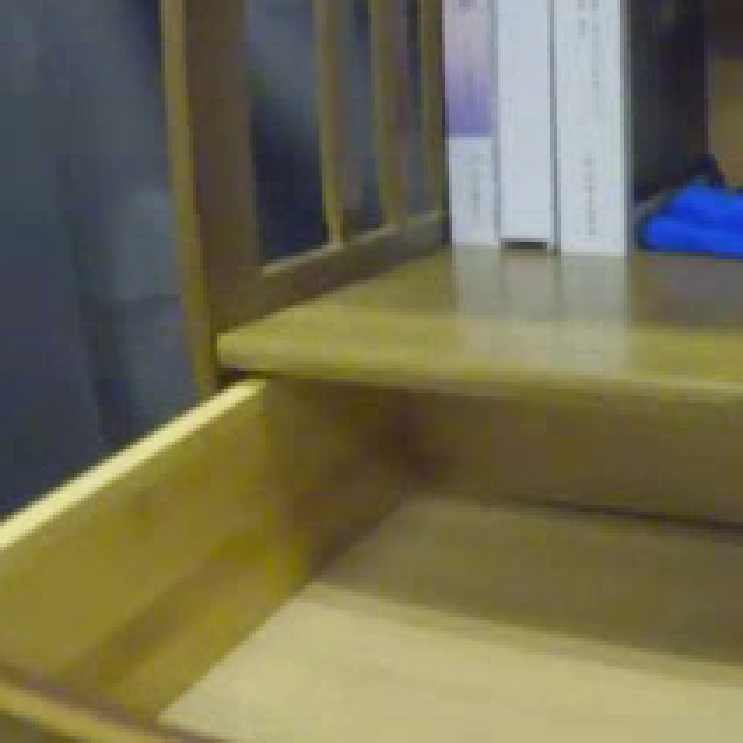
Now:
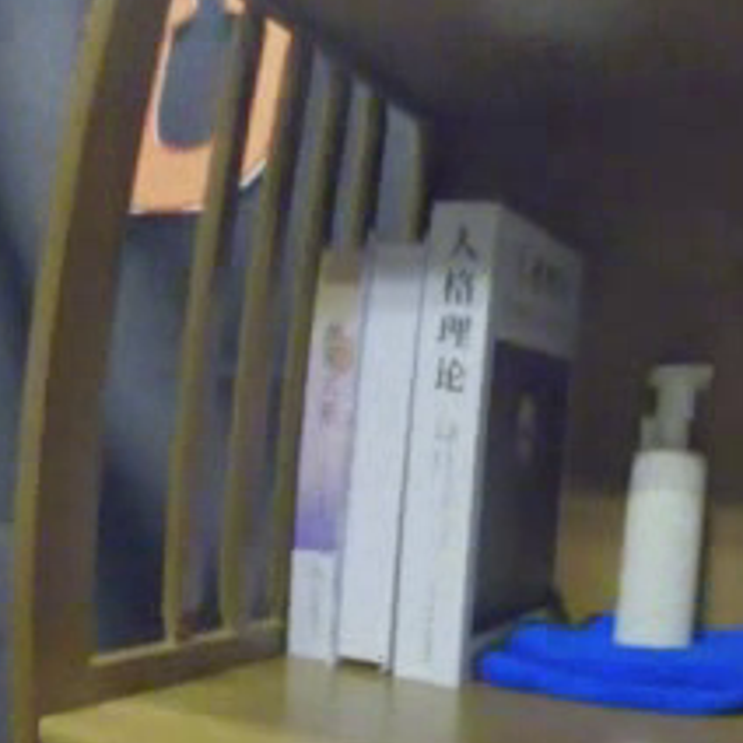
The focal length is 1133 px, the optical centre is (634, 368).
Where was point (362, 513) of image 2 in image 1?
[512, 95]
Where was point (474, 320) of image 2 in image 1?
out of view
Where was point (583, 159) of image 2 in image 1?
out of view
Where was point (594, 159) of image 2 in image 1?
out of view
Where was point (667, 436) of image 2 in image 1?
out of view
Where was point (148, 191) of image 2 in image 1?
out of view
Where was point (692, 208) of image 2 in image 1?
out of view
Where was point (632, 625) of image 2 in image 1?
out of view
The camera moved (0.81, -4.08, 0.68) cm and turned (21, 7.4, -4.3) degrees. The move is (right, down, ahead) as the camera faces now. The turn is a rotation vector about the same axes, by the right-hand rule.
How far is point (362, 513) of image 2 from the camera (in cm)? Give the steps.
Match in image 1: (512, 95)
Lens distortion: too large to triangulate
Estimated depth: about 53.9 cm
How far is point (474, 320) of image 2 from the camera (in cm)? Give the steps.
Match in image 1: out of view, so can't triangulate
Estimated depth: about 53.3 cm
